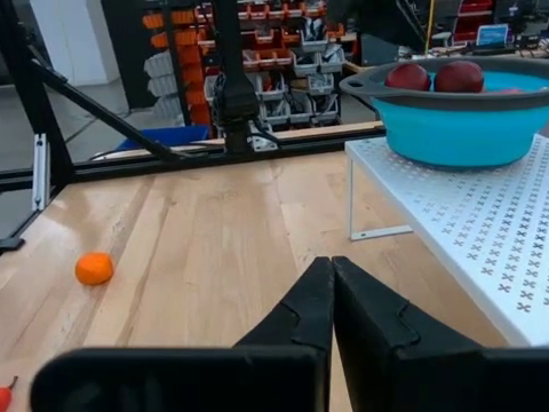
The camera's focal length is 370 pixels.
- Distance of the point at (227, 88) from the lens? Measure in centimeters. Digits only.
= 71.5
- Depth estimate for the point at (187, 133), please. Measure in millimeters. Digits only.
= 2579
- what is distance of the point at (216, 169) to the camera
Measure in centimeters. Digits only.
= 78.2
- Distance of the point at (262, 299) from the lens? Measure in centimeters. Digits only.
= 42.1
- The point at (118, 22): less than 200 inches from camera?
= Yes
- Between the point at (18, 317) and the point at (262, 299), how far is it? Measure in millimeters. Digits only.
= 281
